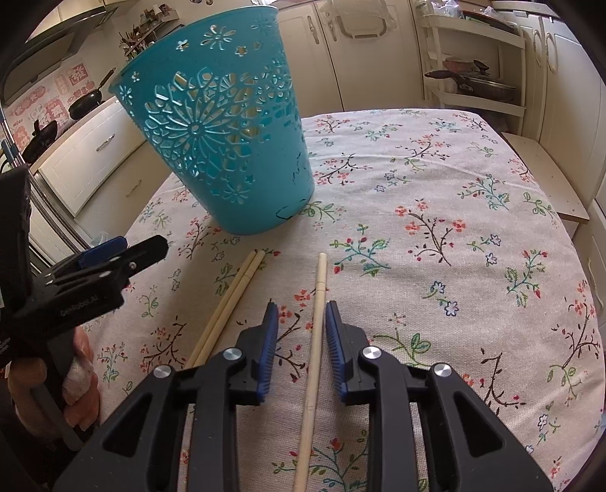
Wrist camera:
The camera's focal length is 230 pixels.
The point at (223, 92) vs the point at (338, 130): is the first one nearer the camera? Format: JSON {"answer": true}
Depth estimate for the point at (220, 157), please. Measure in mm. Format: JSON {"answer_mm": 128}
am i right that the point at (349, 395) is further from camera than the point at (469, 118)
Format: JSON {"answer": false}
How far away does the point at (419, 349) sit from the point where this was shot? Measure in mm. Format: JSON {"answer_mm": 101}
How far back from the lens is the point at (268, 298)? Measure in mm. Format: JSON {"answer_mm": 148}
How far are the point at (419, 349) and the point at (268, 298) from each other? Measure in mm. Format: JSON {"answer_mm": 96}
